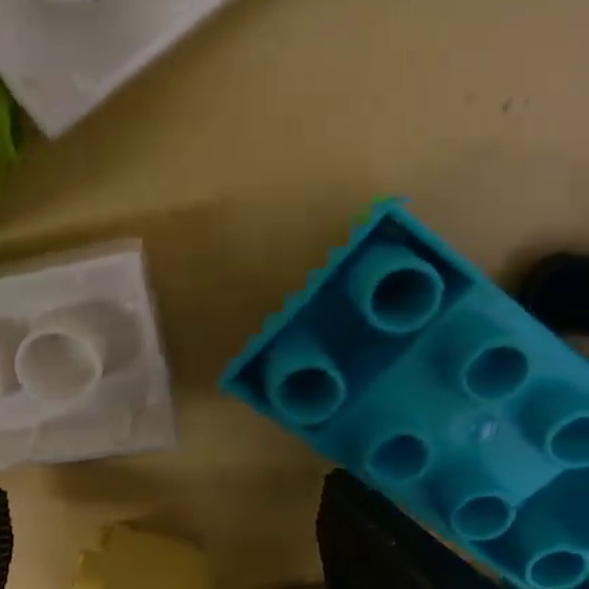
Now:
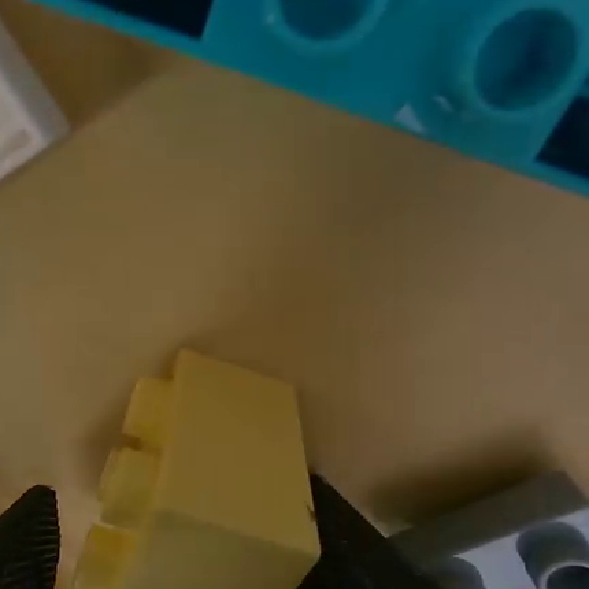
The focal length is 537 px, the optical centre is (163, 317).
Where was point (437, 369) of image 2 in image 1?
out of view
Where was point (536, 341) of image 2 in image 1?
out of view
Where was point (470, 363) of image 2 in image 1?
out of view
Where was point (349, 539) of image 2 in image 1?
on the gripper
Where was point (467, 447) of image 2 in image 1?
out of view
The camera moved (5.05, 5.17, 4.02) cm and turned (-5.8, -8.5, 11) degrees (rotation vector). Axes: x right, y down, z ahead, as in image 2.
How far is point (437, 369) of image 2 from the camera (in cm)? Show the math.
Same point in image 1: out of view, so can't triangulate
Depth ≈ 8.4 cm
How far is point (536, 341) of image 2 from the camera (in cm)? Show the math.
Same point in image 1: out of view, so can't triangulate
Depth ≈ 8.0 cm
